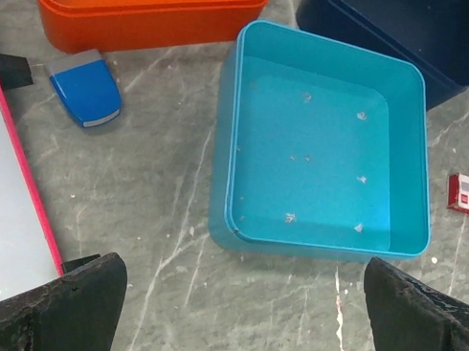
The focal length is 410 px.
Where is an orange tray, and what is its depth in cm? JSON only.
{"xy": [107, 15], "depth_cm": 29.9}
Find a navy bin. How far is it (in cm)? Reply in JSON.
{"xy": [420, 22], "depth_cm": 48.0}
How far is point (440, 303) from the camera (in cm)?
9.8
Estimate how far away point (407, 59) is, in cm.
39.4
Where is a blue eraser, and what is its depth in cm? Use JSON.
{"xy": [82, 79], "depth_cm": 31.2}
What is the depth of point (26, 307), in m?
0.091
